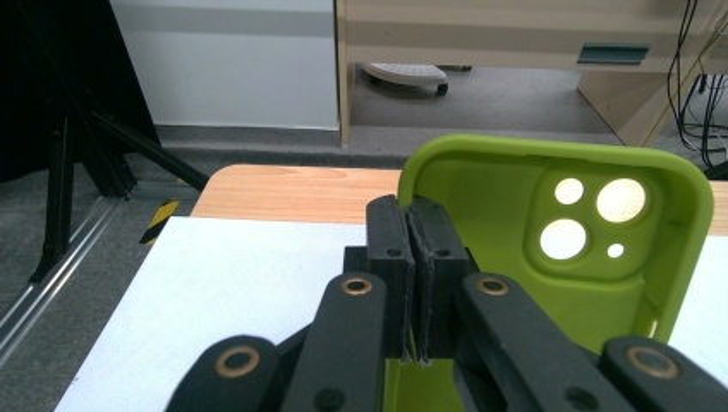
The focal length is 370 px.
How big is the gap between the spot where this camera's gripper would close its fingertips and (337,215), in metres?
0.216

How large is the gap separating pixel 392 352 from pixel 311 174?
30.2cm

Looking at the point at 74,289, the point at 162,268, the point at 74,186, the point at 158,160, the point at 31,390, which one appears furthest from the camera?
the point at 74,186

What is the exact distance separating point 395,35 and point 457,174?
125.9 centimetres

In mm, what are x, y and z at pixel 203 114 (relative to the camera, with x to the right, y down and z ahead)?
(-613, -347, 1405)

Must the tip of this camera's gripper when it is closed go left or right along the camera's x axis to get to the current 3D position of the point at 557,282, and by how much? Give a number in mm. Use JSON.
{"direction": "right", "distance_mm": 48}

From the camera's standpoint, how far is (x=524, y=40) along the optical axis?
122.4 centimetres

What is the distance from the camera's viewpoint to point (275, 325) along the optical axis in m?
0.230

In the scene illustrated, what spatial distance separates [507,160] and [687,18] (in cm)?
152.7

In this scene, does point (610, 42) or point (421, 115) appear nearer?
point (610, 42)

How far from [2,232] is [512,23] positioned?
1.719 metres

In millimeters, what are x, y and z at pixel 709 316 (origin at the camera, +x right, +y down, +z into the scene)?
(221, 71, 237)

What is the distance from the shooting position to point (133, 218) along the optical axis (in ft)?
3.897

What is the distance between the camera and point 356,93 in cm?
182.3

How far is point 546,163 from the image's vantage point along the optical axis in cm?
9.6

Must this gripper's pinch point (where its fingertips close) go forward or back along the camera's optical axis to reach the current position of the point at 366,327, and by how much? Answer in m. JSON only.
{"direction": "back", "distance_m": 0.057}

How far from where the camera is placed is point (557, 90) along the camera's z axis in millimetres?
1876

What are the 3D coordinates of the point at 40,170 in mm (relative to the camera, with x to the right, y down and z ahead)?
(-1025, -110, 1165)

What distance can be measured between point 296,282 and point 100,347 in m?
0.119

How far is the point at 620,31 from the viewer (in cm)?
118.8

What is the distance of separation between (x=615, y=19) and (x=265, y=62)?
1.136m

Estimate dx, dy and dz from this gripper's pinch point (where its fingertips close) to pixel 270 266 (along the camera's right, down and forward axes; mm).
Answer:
(-76, 35, 147)

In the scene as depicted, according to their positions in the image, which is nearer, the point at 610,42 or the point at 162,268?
the point at 162,268

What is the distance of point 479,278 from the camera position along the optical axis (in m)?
0.067

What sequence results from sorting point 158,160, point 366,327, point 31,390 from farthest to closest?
point 158,160 → point 31,390 → point 366,327

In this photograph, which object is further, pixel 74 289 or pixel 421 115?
pixel 421 115

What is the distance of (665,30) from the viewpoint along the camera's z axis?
1.177 m
